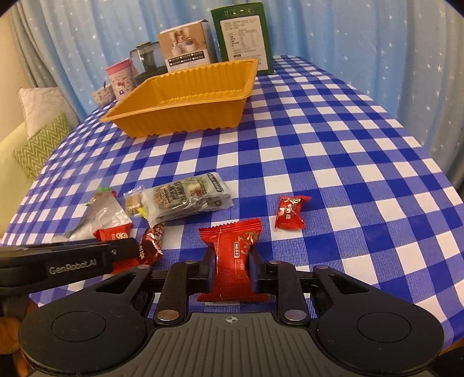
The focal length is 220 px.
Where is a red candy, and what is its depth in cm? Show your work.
Position in the image: (287, 217)
Edge pixels: (288, 229), (295, 196)
Apparent size = √((295 − 288)² + (229 − 196)²) = 34 px
Actual size ≈ 3.0 cm
Distance from the camera = focal length × actual size / apparent size = 220 × 3.0 / 34 = 19.4 cm
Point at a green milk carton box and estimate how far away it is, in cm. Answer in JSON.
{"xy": [240, 26], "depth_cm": 39.3}
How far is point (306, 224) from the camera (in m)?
0.187
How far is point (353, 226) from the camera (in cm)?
17.4
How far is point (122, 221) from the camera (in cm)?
23.1
